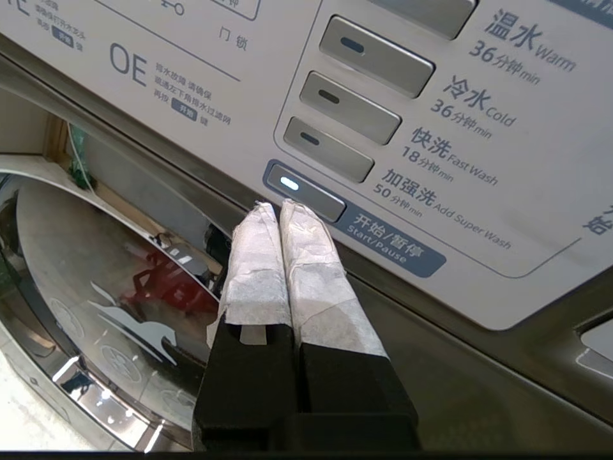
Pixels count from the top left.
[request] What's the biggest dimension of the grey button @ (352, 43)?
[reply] 2.9 centimeters
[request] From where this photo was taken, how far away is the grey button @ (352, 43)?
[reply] 10.7 centimeters
